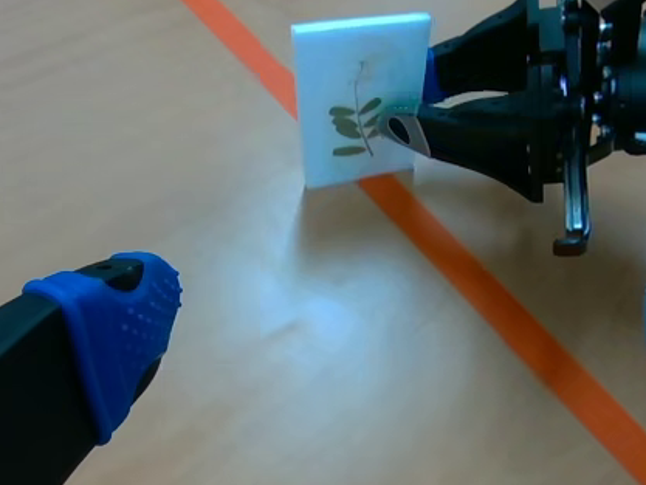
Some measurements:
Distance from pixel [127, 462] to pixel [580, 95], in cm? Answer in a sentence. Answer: Taking depth into account, pixel [580, 95] and pixel [127, 462] are 23.0cm apart.
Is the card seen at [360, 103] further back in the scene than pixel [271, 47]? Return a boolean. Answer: false
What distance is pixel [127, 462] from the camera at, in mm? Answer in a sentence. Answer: The camera is separated from pixel [127, 462] by 246mm.
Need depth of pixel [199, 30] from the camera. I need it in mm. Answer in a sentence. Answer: The camera sees pixel [199, 30] at a depth of 379mm.
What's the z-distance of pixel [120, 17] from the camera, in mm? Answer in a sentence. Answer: The depth of pixel [120, 17] is 384mm.
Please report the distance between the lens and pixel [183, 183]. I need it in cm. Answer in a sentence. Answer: Pixel [183, 183] has a depth from the camera of 31.7cm.
